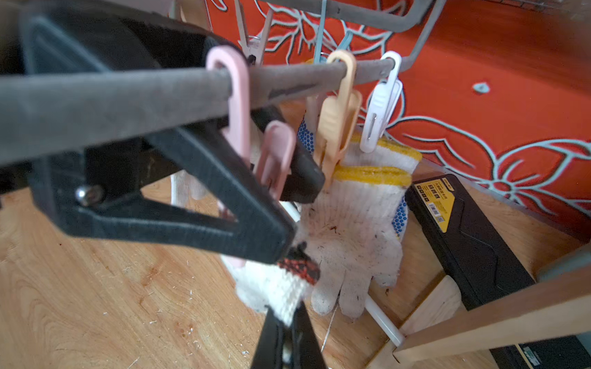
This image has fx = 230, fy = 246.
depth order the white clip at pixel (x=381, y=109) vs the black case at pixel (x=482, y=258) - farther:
the black case
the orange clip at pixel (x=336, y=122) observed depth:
0.131 meters
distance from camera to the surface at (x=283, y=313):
0.082 meters
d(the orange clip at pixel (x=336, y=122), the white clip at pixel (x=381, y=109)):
0.060 meters
